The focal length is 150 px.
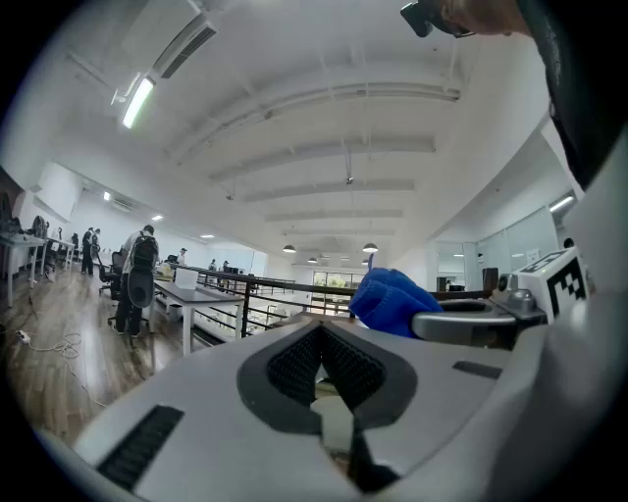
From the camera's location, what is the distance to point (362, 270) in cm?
603.4

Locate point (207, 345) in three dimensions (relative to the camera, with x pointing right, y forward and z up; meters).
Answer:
(-1.468, 1.514, -1.294)

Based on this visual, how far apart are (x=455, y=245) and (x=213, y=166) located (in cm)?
686.4

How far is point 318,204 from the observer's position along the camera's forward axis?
4.723m

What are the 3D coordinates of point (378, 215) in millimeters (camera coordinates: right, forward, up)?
(2029, 4689, 1137)

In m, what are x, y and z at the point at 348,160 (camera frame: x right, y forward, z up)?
(0.616, 2.630, 1.747)

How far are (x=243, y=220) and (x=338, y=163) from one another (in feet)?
11.702

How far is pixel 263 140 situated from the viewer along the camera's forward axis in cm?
246.5

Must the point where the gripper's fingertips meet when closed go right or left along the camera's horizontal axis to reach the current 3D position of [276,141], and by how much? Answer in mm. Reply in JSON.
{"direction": "left", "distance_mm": 824}

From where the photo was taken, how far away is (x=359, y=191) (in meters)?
3.939

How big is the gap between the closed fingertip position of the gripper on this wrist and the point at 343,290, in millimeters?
1490

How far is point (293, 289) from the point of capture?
5.500 feet

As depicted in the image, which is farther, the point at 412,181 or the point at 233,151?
the point at 412,181

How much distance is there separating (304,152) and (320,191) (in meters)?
1.370

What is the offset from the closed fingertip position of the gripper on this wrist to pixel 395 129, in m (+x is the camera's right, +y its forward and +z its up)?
(1.393, 1.936, 2.189)

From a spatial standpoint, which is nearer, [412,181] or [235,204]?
[412,181]

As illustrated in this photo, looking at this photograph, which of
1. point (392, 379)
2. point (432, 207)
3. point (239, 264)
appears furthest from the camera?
point (239, 264)

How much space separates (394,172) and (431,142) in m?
1.096

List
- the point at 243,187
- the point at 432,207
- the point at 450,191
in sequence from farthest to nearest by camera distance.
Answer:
the point at 243,187 > the point at 432,207 > the point at 450,191

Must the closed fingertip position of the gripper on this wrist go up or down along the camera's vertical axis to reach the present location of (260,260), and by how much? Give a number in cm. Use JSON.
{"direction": "down", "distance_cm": 39.8}

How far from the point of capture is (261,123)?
2.051m

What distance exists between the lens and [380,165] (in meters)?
2.959

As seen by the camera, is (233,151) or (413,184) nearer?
(233,151)

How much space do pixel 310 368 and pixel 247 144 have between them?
3596 mm

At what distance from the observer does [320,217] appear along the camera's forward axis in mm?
5215

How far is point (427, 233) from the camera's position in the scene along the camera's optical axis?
288.1 centimetres

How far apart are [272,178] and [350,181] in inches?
88.95
